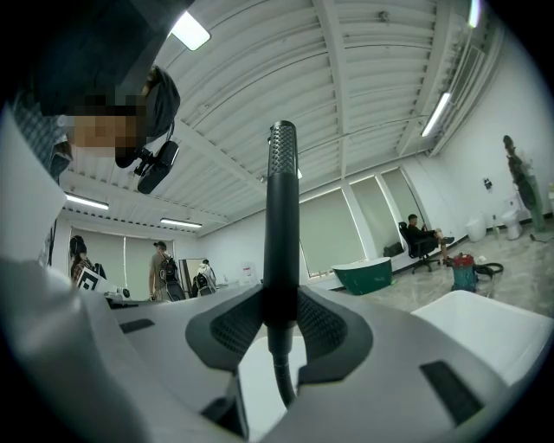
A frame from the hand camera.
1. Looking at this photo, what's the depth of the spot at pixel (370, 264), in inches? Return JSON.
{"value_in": 95.3}
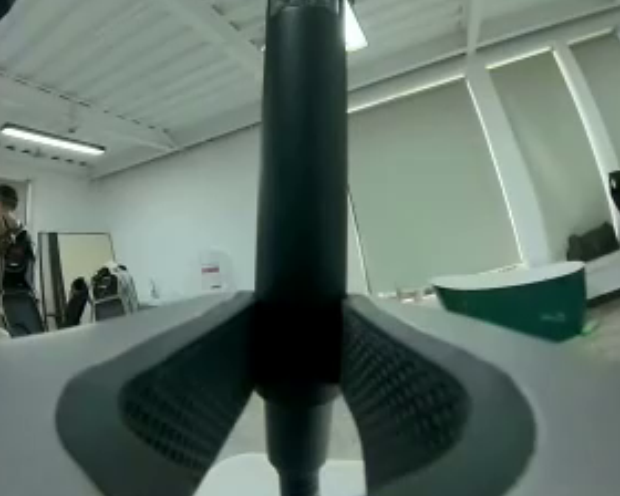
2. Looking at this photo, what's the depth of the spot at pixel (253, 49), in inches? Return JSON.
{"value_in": 100.3}
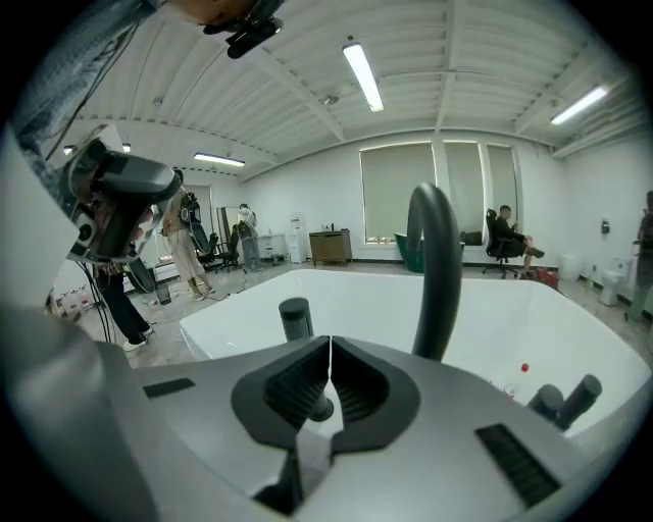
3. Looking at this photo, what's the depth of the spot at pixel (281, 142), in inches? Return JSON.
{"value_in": 122.8}
